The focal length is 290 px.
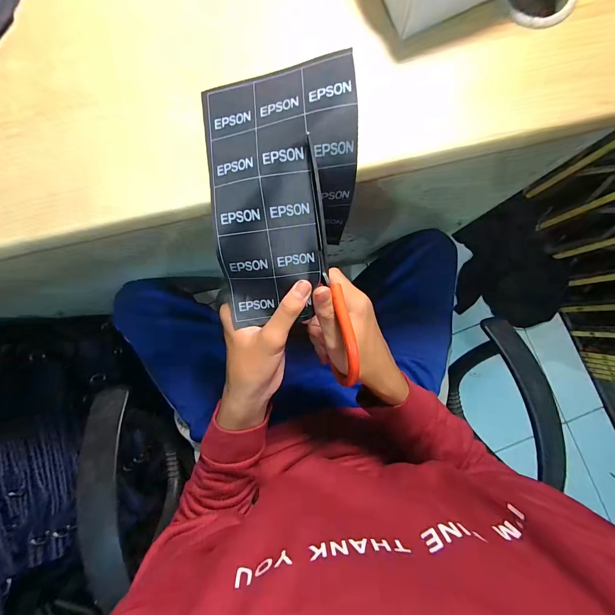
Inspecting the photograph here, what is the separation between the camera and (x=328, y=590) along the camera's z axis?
0.18m

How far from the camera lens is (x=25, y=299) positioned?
2.049 feet

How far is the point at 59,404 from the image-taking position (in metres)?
0.57

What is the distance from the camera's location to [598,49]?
0.796 ft

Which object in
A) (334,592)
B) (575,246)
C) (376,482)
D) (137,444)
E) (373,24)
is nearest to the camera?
(334,592)

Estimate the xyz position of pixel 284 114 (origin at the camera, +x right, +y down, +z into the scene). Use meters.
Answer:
(-0.017, -0.149, 0.227)

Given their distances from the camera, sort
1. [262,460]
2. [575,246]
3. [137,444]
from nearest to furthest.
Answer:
1. [262,460]
2. [137,444]
3. [575,246]

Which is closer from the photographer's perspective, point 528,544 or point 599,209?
point 528,544

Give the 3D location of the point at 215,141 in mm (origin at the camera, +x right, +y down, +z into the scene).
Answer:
(-76, -137, 243)

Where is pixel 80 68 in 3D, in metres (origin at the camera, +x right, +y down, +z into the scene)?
(-0.210, -0.222, 0.273)

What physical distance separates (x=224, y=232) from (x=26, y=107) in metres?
0.21

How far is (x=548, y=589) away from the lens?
0.537 feet

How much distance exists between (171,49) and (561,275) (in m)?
1.17

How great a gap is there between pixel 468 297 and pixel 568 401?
497mm

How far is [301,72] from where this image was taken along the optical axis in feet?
0.74

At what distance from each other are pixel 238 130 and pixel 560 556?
1.207 ft

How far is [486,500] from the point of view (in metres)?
0.24

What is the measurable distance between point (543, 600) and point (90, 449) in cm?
46.0

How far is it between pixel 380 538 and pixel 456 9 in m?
0.41

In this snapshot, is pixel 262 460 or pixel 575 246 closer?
pixel 262 460

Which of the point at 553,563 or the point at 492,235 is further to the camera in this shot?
the point at 492,235

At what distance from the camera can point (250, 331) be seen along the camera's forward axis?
0.26m

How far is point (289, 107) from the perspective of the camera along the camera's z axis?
226 millimetres
